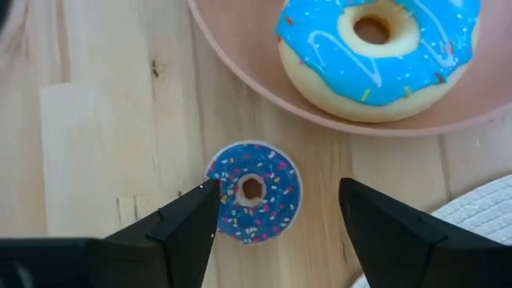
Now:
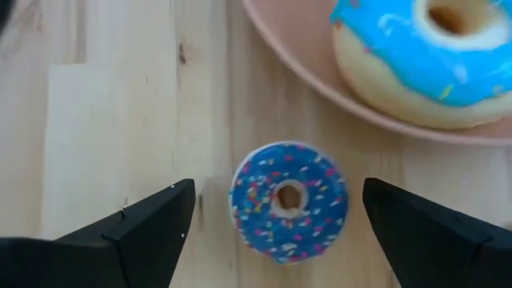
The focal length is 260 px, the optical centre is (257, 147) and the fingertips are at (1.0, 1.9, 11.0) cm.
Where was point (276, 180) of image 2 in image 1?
[237, 175]
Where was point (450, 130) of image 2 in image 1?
[381, 123]
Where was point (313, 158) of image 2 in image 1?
[267, 154]
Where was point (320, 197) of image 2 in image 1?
[274, 187]
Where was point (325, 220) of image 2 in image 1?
[279, 206]
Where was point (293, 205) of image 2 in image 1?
[256, 195]
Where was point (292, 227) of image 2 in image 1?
[252, 214]
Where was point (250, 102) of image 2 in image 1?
[216, 107]
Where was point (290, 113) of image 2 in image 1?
[252, 113]
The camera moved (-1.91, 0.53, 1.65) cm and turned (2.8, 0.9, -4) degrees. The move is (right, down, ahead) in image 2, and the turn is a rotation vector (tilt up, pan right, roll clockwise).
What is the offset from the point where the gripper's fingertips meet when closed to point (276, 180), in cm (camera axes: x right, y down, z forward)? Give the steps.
In image 1: (237, 175)
Lens distortion: small
Corrected for the turn = (237, 175) rotated by (-2.8, -0.9, 4) degrees = (230, 186)
Parallax in x = 230 - 276 = -46 px
Pixels from centre = 230 - 257 = -27 px
Depth = (focal length * move right - pixels from centre * move ahead) / parallax = (260 * (-1.91) - (-27) * 1.65) / (-46) = (-496.6 - (-44.55)) / (-46) = -452.05 / (-46) = 9.8 cm
Right of the camera = (x - centre x) * depth / focal length = (276 - 257) * 9.8 / 260 = 0.7 cm
Down from the camera = (y - centre y) * depth / focal length = (180 - 147) * 9.8 / 260 = 1.2 cm
Offset = (right, down, depth) - fingertips = (0.7, 1.2, 9.8) - (1.0, 1.9, 11.0) = (-0.3, -0.7, -1.2) cm
If I closed now, would that point be between the fingertips? yes
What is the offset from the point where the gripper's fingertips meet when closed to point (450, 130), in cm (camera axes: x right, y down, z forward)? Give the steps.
In image 1: (381, 123)
Lens distortion: small
Corrected for the turn = (381, 123) rotated by (-2.8, -0.9, 4) degrees = (377, 144)
Parallax in x = 377 - 450 = -73 px
Pixels from centre = 377 - 257 = 120 px
Depth = (focal length * move right - pixels from centre * move ahead) / parallax = (260 * (-1.91) - 120 * 1.65) / (-73) = (-496.6 - 198) / (-73) = -694.6 / (-73) = 9.5 cm
Right of the camera = (x - centre x) * depth / focal length = (450 - 257) * 9.5 / 260 = 7.1 cm
Down from the camera = (y - centre y) * depth / focal length = (130 - 147) * 9.5 / 260 = -0.6 cm
Offset = (right, down, depth) - fingertips = (7.1, -0.6, 9.5) - (1.0, 1.9, 11.0) = (6.1, -2.5, -1.5) cm
If I closed now, would that point be between the fingertips? no
